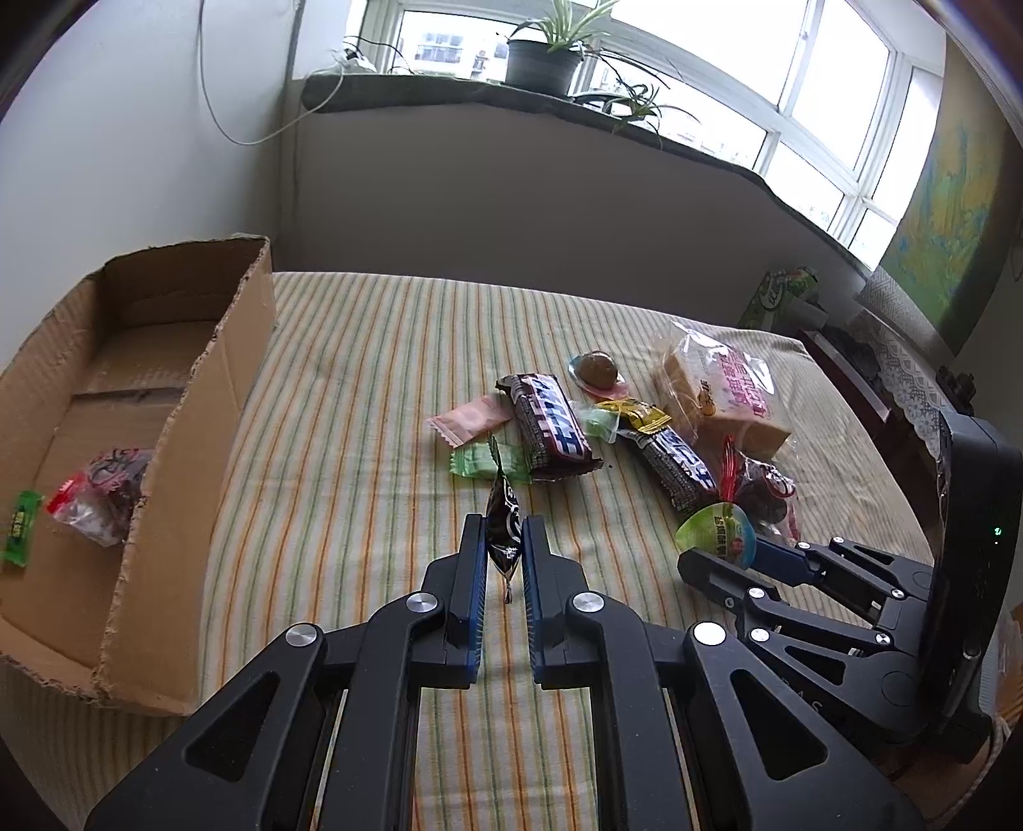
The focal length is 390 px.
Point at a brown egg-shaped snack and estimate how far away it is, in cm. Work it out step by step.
Location: (598, 371)
Endpoints: (579, 359), (617, 378)
Apparent span = sqrt((617 - 579)**2 + (378 - 359)**2) = 42 px
Actual span ~ 2.8 cm
Depth = focal length * actual span / apparent span = 390 * 2.8 / 42 = 26.0 cm
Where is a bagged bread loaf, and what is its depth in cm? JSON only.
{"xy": [715, 390], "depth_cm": 22.9}
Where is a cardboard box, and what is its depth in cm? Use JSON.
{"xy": [172, 388], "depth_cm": 17.0}
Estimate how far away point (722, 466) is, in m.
0.219
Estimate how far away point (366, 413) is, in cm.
20.0
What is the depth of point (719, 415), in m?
0.221
